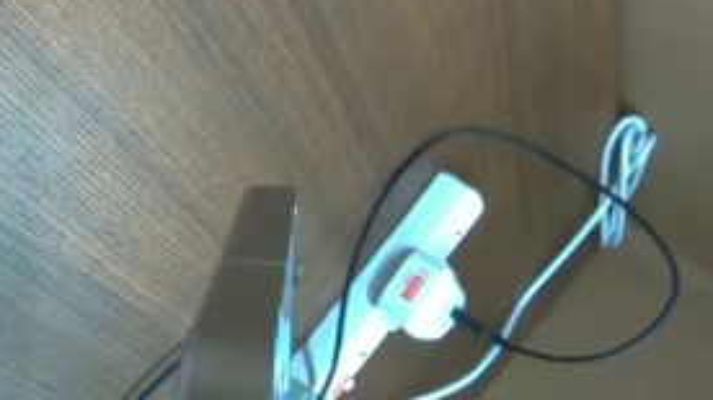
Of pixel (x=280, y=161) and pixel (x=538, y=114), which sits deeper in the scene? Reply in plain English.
Pixel (x=538, y=114) is farther.

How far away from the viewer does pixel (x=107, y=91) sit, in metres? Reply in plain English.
Somewhere near 0.319 m.

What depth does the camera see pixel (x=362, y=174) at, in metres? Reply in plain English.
Its depth is about 0.505 m.

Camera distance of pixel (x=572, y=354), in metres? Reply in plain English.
It's about 0.931 m away.

